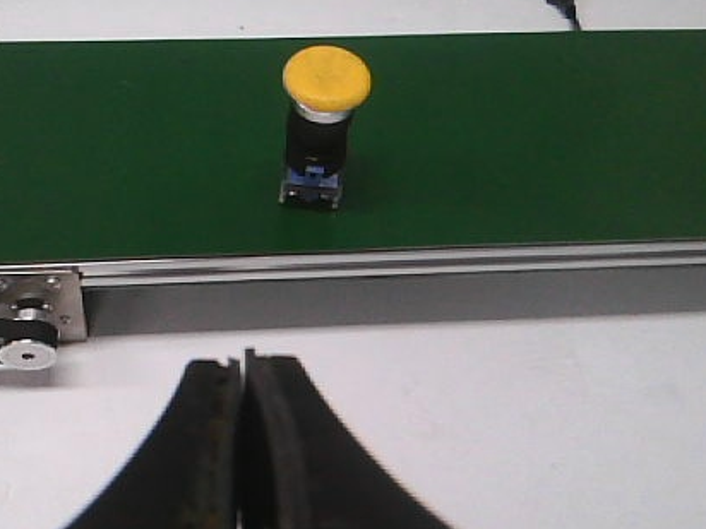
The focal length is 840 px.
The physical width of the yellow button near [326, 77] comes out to 36 millimetres.
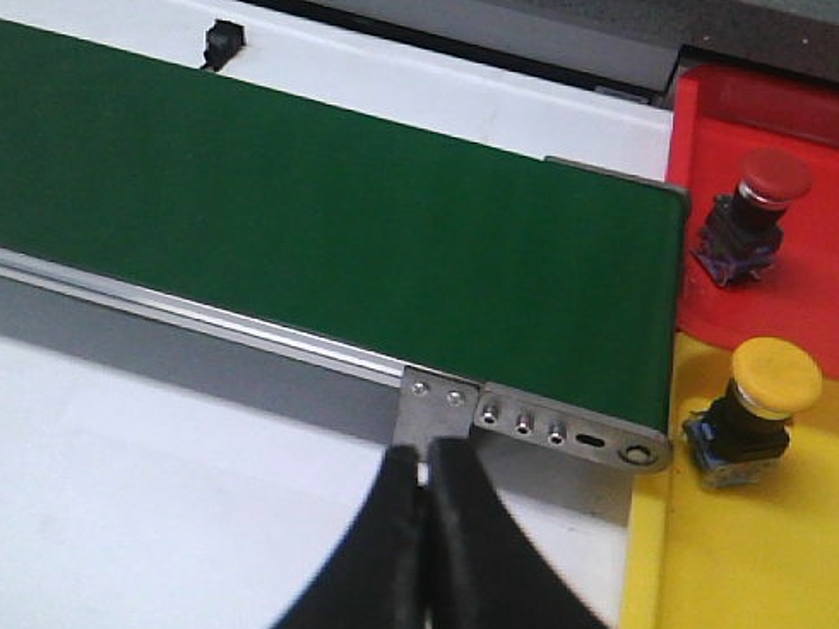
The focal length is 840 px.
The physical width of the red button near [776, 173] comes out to 35 millimetres.
